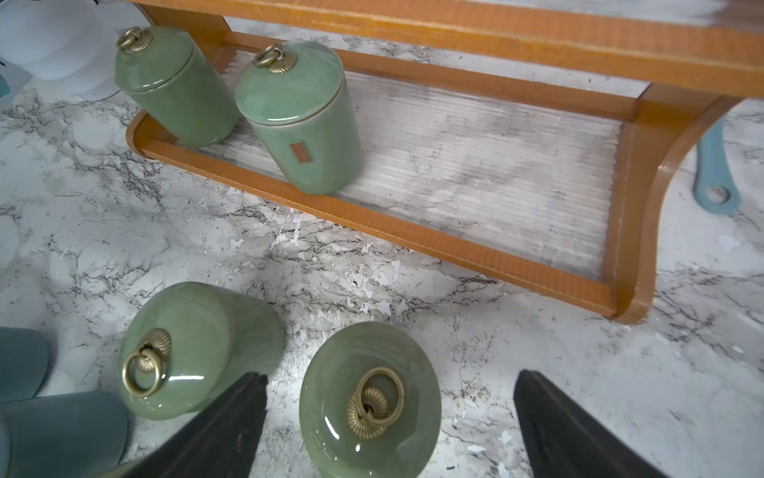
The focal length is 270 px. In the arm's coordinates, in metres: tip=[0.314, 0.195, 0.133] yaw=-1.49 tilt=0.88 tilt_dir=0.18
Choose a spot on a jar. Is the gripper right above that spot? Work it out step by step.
Jar: pixel (370, 367)
Where the gripper would land: (393, 383)
Offset right in the image ≈ -0.012 m
Offset up in the image ≈ 0.006 m
Image right, in the arm's axes = (cos(yaw), sin(yaw)) = (cos(-1.49), sin(-1.49)) = (0.081, -0.997)
Image up, in the arm's axes = (-sin(yaw), cos(yaw)) = (0.997, 0.081)
Move = offset right · image right + offset up · image up = -0.012 · (0.081, -0.997) + 0.006 · (0.997, 0.081) = (0.005, 0.012) m
New position = tip + move = (0.314, 0.195) + (0.005, 0.012) = (0.319, 0.207) m
Distance to move = √(0.005² + 0.012²) = 0.013 m
Lined up (within 0.02 m)? 0.013 < 0.02, so yes
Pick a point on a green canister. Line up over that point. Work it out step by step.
Green canister: pixel (165, 75)
Where the gripper would land: (393, 383)
Offset right in the image ≈ -0.185 m
Offset up in the image ≈ 0.207 m
Image right, in the arm's axes = (cos(yaw), sin(yaw)) = (cos(-1.49), sin(-1.49)) = (0.081, -0.997)
Image up, in the arm's axes = (-sin(yaw), cos(yaw)) = (0.997, 0.081)
Move = offset right · image right + offset up · image up = -0.185 · (0.081, -0.997) + 0.207 · (0.997, 0.081) = (0.191, 0.201) m
New position = tip + move = (0.314, 0.195) + (0.191, 0.201) = (0.505, 0.396) m
Distance to move = √(0.191² + 0.201²) = 0.277 m
Lined up to begin with (within 0.02 m)? 0.277 ≥ 0.02, so no
